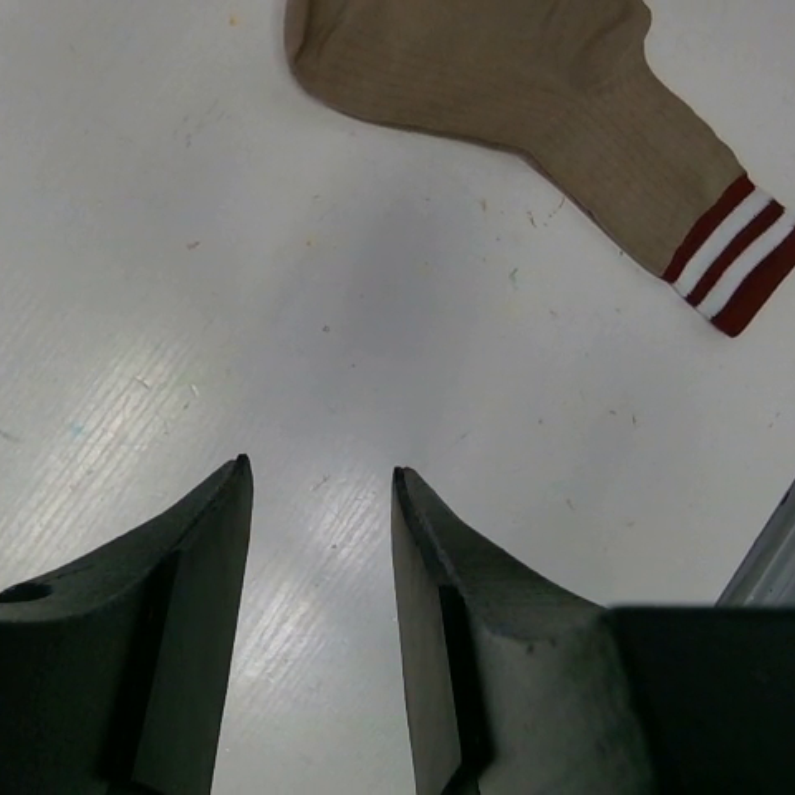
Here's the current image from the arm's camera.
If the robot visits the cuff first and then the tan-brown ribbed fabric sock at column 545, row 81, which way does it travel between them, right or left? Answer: left
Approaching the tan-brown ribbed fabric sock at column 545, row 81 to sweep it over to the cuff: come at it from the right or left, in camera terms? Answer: left
